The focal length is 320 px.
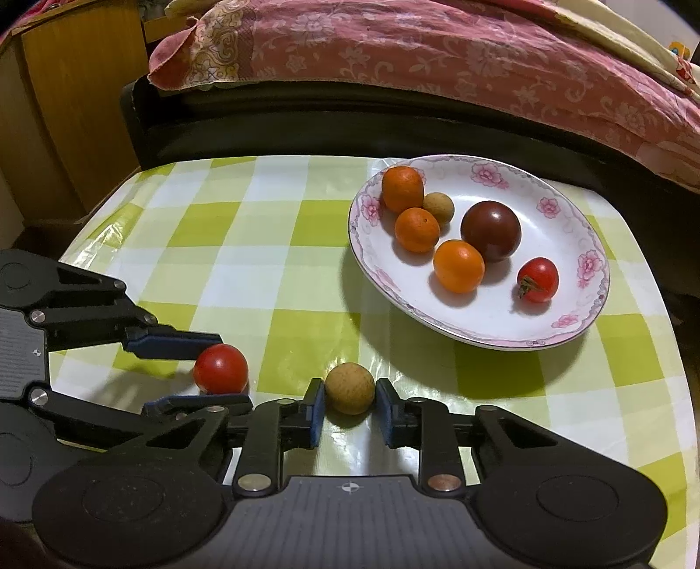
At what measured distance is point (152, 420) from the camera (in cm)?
10.4

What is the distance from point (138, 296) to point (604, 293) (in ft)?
1.059

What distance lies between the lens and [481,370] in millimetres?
172

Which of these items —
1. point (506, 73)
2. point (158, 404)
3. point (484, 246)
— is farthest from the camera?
point (506, 73)

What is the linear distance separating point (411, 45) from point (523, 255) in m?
0.206

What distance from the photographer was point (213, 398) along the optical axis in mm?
139

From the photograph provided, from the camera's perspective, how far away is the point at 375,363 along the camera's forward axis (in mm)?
180

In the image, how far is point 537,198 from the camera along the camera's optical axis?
0.224 m

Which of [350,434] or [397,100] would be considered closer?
[350,434]

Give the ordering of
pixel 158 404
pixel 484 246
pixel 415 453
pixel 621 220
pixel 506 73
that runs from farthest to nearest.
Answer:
pixel 621 220 → pixel 506 73 → pixel 484 246 → pixel 415 453 → pixel 158 404

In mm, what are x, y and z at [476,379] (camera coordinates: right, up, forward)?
(70, -39, 169)

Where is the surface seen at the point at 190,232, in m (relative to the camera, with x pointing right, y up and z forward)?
(-0.138, 0.066, 0.249)

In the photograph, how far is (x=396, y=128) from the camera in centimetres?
27.1

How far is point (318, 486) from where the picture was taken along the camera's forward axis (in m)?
0.056

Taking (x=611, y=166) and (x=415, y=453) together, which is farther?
(x=611, y=166)

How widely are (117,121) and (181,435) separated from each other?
836 mm

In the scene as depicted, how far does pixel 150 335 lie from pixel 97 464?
9.7 centimetres

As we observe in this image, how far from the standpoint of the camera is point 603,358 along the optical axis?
165 mm

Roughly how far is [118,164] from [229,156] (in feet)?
1.743

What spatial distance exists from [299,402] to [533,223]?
224 mm

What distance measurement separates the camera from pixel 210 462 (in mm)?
66

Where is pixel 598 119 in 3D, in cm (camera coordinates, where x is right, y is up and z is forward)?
(24.2, 18.6, 20.7)

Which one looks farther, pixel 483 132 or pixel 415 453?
pixel 483 132
